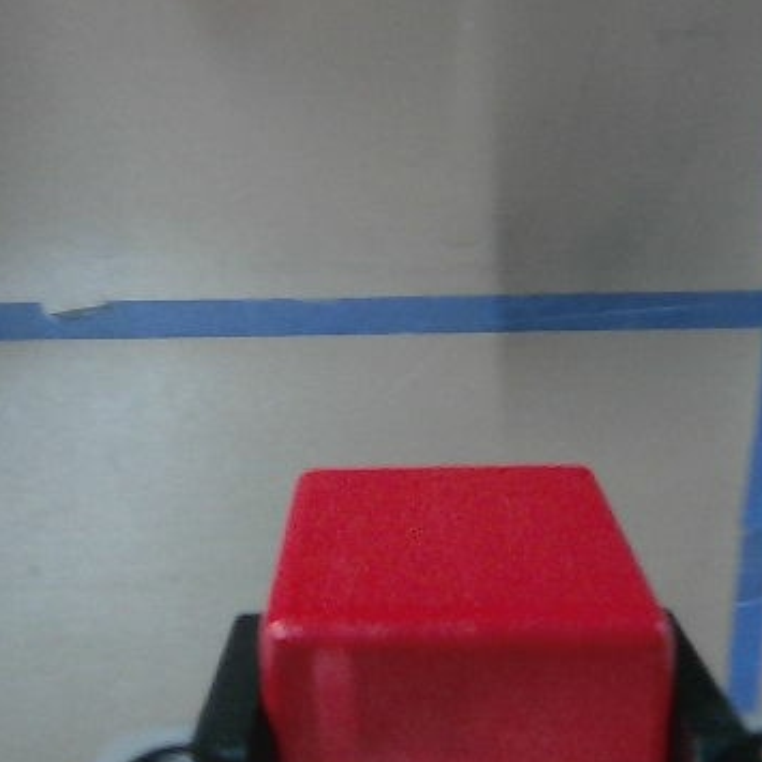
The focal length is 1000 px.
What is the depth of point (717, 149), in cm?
24.8
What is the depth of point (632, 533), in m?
0.273
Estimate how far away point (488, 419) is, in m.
0.265
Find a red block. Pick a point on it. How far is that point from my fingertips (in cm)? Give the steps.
Where the fingertips would meet: pixel (449, 664), depth ≈ 16.0 cm
Red block: pixel (469, 636), depth ≈ 11.9 cm
Ahead = object depth − fingertip depth = 11.9 − 16.0 = -4.1 cm
Right of the fingertips ≈ -0.1 cm
Down from the fingertips ≈ -1.8 cm
Straight-line distance = √(ahead² + right² + down²) = √((-4.1)² + (-0.1)² + (-1.8)²) = 4.5 cm
